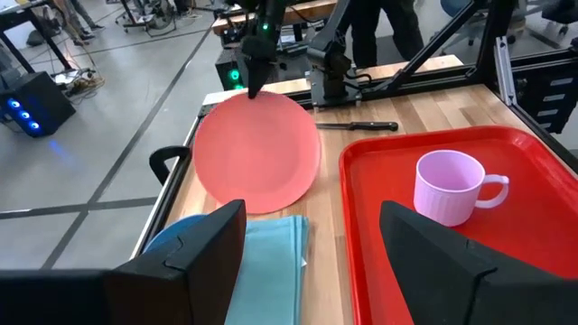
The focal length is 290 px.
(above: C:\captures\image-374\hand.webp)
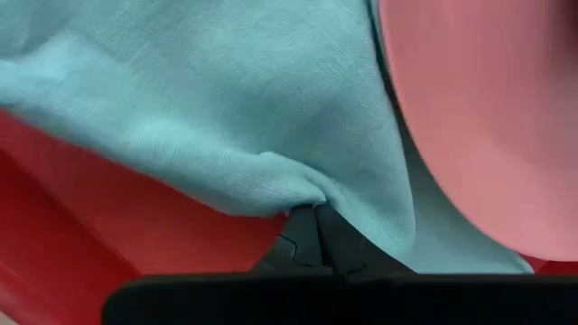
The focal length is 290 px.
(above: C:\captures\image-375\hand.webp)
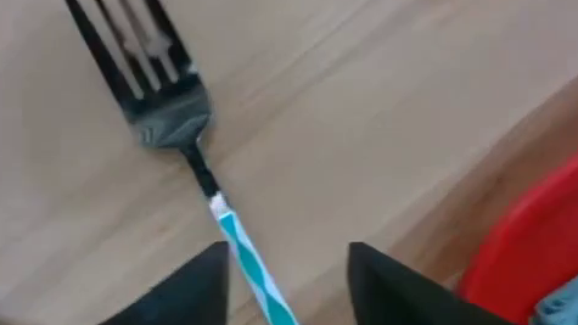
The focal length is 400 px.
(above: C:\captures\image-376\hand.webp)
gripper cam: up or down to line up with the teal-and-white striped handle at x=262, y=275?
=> down
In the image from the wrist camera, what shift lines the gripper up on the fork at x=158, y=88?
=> left 1.9 in / up 1.7 in
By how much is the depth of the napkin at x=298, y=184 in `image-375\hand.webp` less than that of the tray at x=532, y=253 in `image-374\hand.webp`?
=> 11.3 in
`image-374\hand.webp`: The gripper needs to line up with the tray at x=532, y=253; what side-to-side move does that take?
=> right 12.7 in
